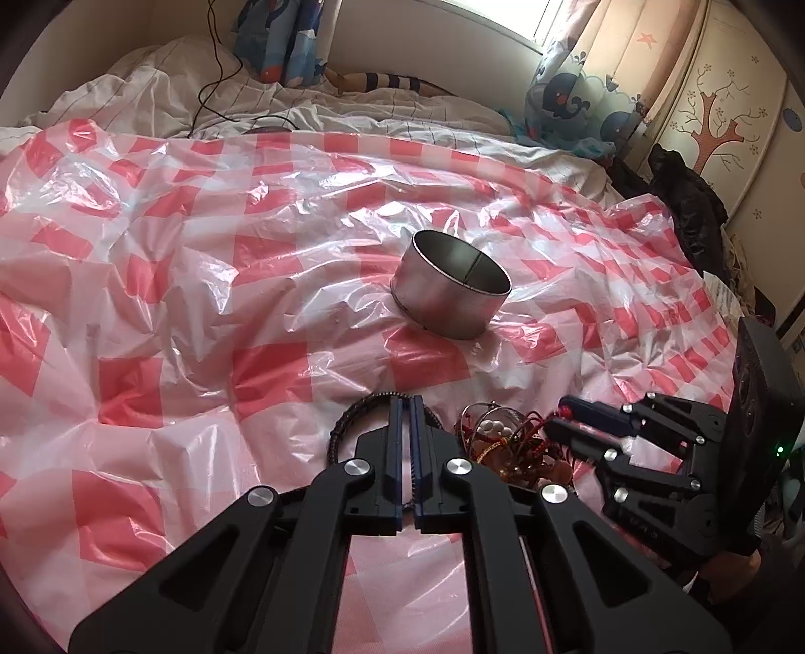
Distance between the red-and-white checked plastic sheet at x=202, y=281 and the round metal tin at x=451, y=284 please
Give it in millimetres.
approx. 183 millimeters

Tell me how wide the round metal tin at x=451, y=284 is. Give it in millimetres.
approx. 91 millimeters

